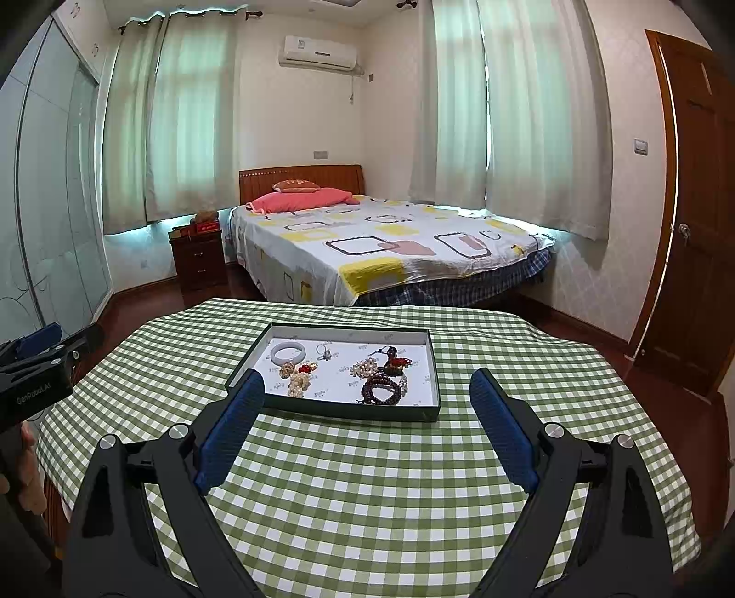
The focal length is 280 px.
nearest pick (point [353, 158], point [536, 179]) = point [536, 179]
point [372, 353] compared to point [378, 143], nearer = point [372, 353]
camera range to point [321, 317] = 0.69 meters
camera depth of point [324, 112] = 2.56 meters
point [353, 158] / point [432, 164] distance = 1.20 meters
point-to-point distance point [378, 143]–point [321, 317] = 2.58 meters
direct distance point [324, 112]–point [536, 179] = 2.27 meters
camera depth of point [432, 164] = 2.08 meters
